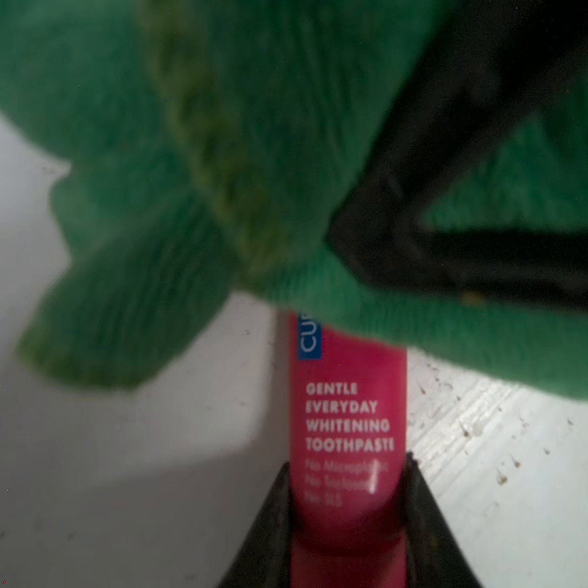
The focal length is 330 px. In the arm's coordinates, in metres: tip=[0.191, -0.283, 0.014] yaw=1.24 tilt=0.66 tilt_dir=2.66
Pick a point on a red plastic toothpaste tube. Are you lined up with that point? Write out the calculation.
Red plastic toothpaste tube: at (346, 374)
Going straight down, the gripper lands at: (343, 474)
Offset right in the image ≈ -0.001 m
Offset up in the image ≈ 0.027 m
Image right, in the arm's axes = (cos(yaw), sin(yaw)) = (cos(1.24), sin(1.24)) = (0.325, 0.946)
Image up, in the arm's axes = (-sin(yaw), cos(yaw)) = (-0.946, 0.325)
Move = offset right × image right + offset up × image up = -0.001 × (0.325, 0.946) + 0.027 × (-0.946, 0.325) = (-0.026, 0.008) m
Target = tip + move = (0.191, -0.283) + (-0.026, 0.008) = (0.165, -0.275) m
Length of the move = √((-0.026)² + 0.008²) = 0.027 m
Lined up (within 0.02 m)? 0.027 ≥ 0.02, so no
